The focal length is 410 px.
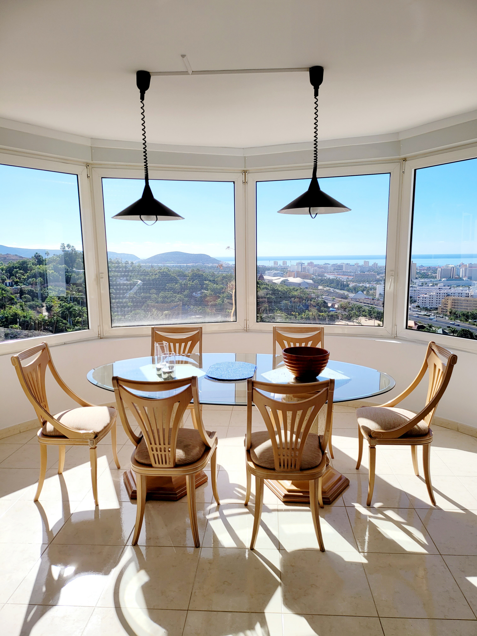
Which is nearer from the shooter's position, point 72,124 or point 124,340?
point 72,124

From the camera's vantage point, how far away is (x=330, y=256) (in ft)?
14.2

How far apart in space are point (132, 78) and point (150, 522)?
2.70m

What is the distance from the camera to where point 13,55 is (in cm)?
222

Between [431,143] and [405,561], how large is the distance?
10.8ft

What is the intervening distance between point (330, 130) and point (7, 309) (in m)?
3.30

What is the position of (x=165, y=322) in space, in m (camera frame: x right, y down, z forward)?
(-0.81, 0.05, 4.50)

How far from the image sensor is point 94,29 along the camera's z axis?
1.97m

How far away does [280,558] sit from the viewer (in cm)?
209

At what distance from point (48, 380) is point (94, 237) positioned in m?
1.48

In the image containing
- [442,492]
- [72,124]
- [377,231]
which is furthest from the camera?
[377,231]

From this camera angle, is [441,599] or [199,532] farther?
[199,532]

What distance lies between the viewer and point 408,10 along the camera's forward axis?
1.85m

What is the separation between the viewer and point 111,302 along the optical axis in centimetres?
432

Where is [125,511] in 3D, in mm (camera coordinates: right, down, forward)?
(-697, 1193, 2508)

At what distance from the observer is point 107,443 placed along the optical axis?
11.3 feet

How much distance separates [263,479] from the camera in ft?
7.41

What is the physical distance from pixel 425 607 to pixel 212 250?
3.57 metres

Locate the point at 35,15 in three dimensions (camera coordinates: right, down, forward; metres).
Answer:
(-0.92, -1.38, 1.85)

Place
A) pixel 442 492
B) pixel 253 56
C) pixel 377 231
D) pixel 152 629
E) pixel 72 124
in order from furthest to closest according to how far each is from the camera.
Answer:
1. pixel 377 231
2. pixel 72 124
3. pixel 442 492
4. pixel 253 56
5. pixel 152 629

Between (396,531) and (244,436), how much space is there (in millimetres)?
1527

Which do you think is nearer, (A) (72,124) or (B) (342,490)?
(B) (342,490)

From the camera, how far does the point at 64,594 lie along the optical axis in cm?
188
